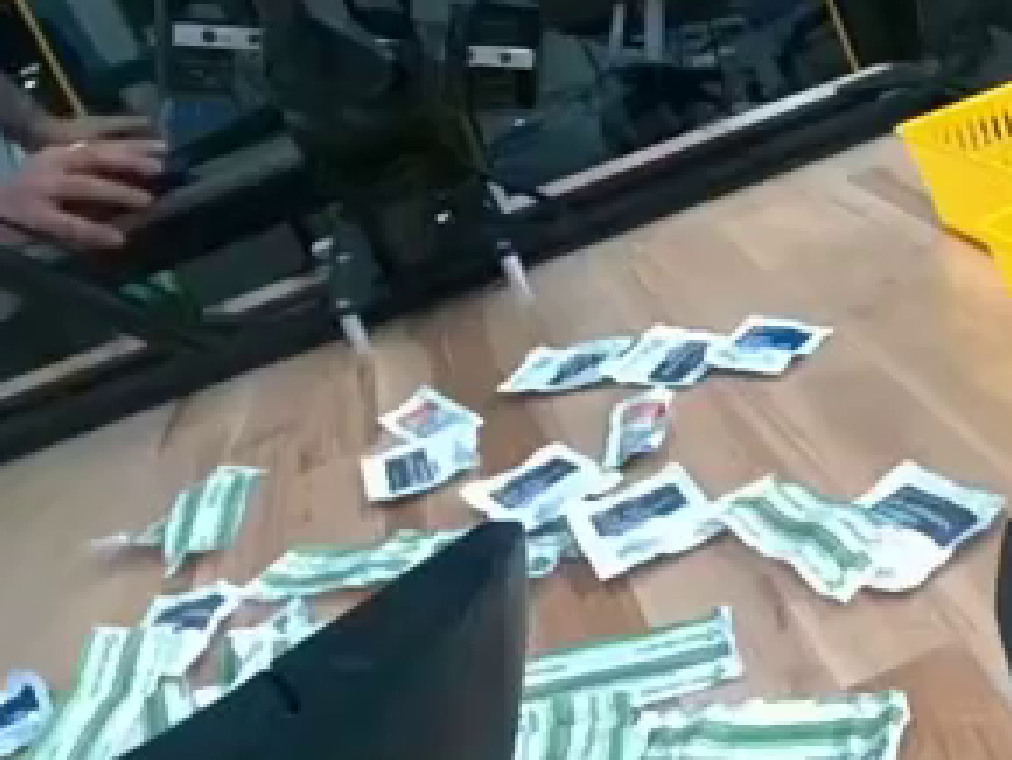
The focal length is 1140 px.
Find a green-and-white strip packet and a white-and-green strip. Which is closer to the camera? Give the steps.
Green-and-white strip packet: at (765, 751), depth ≈ 31.5 cm
White-and-green strip: at (663, 663), depth ≈ 36.0 cm
Compare the depths: 31.5 < 36.0
Answer: green-and-white strip packet
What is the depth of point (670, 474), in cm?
46.0
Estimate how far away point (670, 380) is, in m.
0.537
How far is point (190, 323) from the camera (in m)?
0.718
